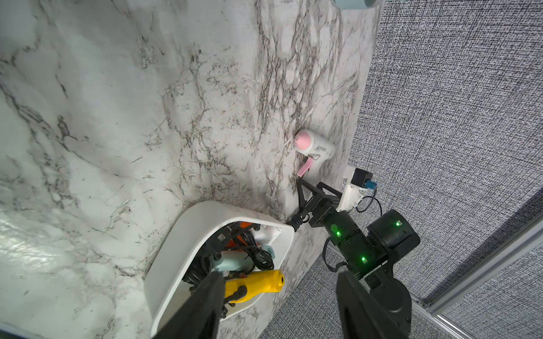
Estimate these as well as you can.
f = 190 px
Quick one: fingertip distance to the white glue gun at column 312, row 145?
27.3 cm.
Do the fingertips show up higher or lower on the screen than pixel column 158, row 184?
Lower.
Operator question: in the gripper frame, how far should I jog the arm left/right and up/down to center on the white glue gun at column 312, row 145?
Right: 6.3 cm, down: 2.5 cm.
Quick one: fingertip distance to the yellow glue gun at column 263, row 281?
19.1 cm.
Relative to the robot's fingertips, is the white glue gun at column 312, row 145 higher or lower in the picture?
Higher.
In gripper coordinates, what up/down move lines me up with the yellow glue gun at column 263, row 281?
Down: 15.6 cm.
